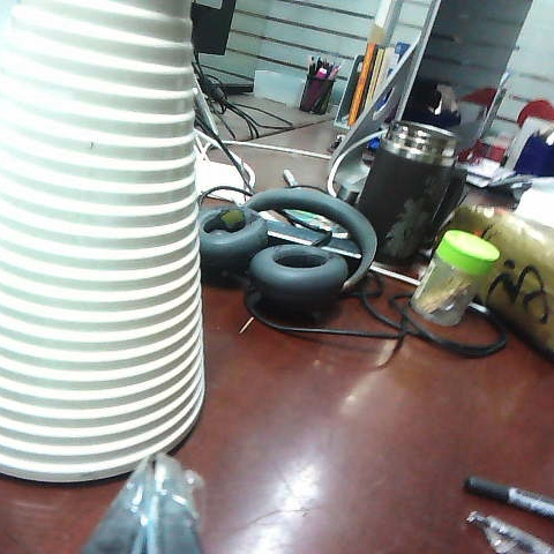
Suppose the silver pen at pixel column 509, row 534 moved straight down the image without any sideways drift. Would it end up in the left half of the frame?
no
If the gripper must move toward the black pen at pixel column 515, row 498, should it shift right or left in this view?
right
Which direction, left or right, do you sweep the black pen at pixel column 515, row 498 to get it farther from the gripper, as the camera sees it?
right
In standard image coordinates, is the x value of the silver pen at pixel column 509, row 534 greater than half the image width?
yes
